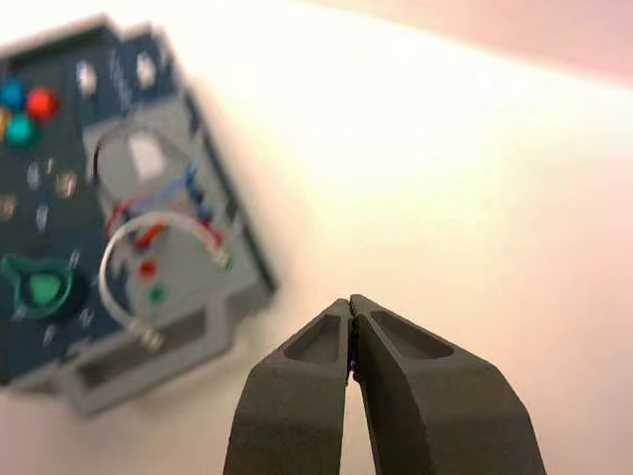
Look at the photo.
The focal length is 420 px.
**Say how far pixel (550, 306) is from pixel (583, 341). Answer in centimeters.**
3.9

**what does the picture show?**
A blurry wrist-camera view of a pale surface with a grey and dark blue board on the left holding cables and colourful parts, and a closed dark gripper at the bottom.

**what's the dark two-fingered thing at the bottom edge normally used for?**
It's a gripper, used to grasp and hold objects.

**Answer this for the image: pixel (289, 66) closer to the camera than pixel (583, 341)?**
No

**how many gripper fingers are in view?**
Two fingers.

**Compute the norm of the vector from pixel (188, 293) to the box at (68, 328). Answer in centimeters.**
9.2

